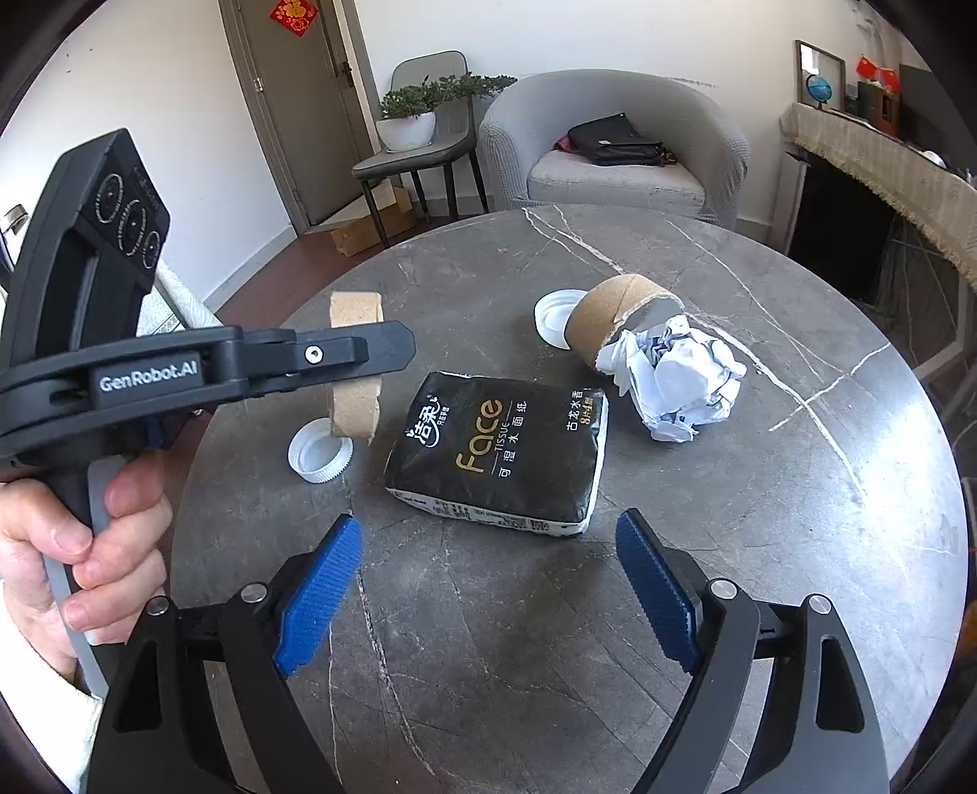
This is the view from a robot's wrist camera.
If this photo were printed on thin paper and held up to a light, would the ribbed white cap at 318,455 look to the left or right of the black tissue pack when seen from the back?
Right.
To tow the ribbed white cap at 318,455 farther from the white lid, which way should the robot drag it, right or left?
Left.
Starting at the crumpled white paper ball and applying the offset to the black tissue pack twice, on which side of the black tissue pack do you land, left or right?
Left.
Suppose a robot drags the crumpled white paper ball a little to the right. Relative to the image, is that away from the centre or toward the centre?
Away from the centre.
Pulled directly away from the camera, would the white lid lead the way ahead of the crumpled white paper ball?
Yes.
